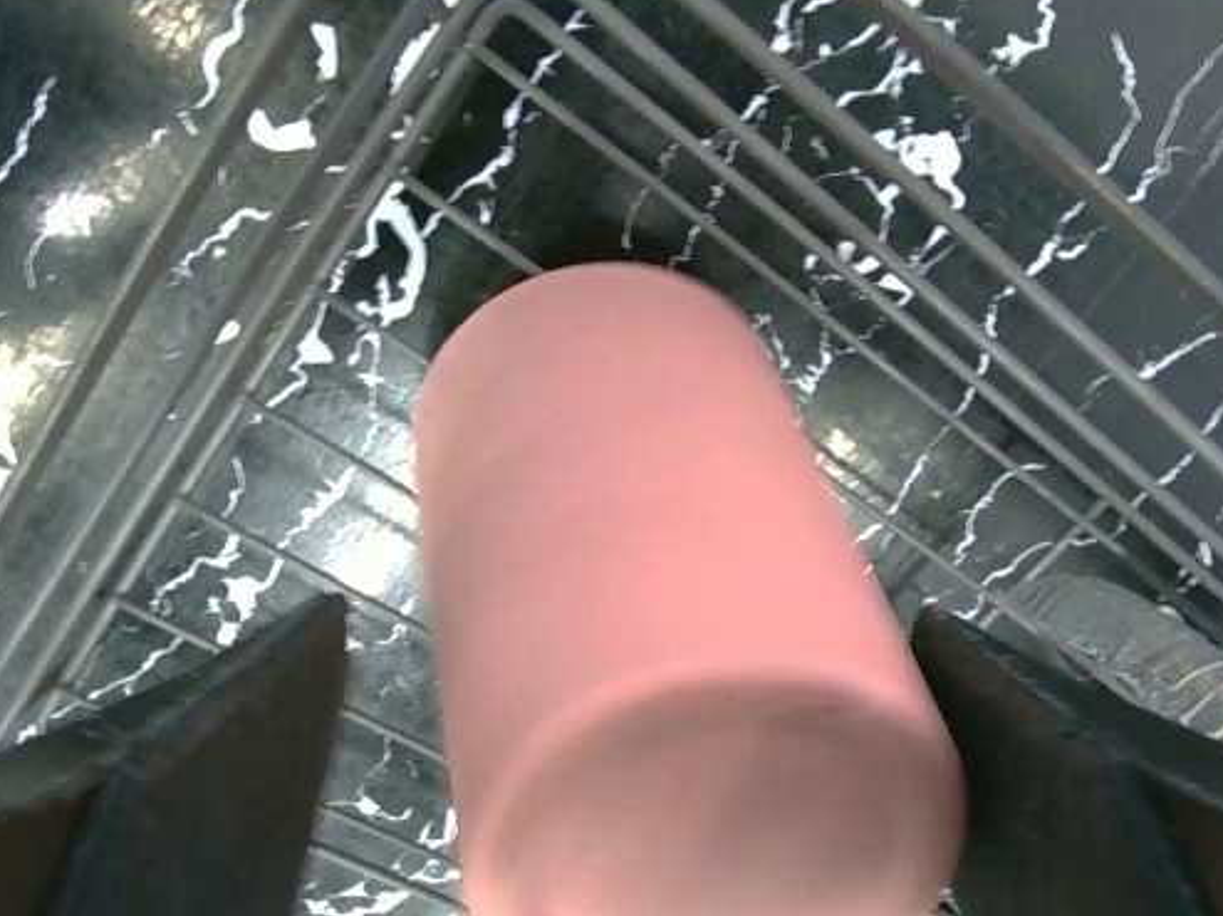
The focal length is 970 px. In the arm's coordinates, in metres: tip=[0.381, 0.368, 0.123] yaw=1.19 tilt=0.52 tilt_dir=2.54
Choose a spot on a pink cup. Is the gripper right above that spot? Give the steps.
Pink cup: pixel (662, 682)
Where the gripper would land: (619, 619)
Offset right in the picture ≈ 0.000 m
Offset up in the picture ≈ 0.015 m (measured in the arm's xy plane; from this camera angle, the point appears below the landing spot)
Picture right, in the arm's axes = (cos(yaw), sin(yaw)) = (cos(1.19), sin(1.19)) = (0.372, 0.928)
Picture up, in the arm's axes = (-sin(yaw), cos(yaw)) = (-0.928, 0.372)
Move = offset right × picture right + offset up × picture up = 0.000 × (0.372, 0.928) + 0.015 × (-0.928, 0.372) = (-0.014, 0.006) m
New position = tip + move = (0.381, 0.368) + (-0.014, 0.006) = (0.367, 0.374) m
Length of the move = √((-0.014)² + 0.006²) = 0.015 m
Lined up (within 0.02 m)? 0.015 < 0.02, so yes
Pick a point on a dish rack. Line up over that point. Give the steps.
Dish rack: pixel (573, 35)
Where the gripper would land: (619, 619)
Offset right in the picture ≈ 0.004 m
Offset up in the picture ≈ 0.091 m
Picture right, in the arm's axes = (cos(yaw), sin(yaw)) = (cos(1.19), sin(1.19)) = (0.372, 0.928)
Picture up, in the arm's axes = (-sin(yaw), cos(yaw)) = (-0.928, 0.372)
Move = offset right × picture right + offset up × picture up = 0.004 × (0.372, 0.928) + 0.091 × (-0.928, 0.372) = (-0.083, 0.038) m
New position = tip + move = (0.381, 0.368) + (-0.083, 0.038) = (0.298, 0.406) m
Length of the move = √((-0.083)² + 0.038²) = 0.091 m
Lined up before moving (within 0.02 m)? 0.091 ≥ 0.02, so no
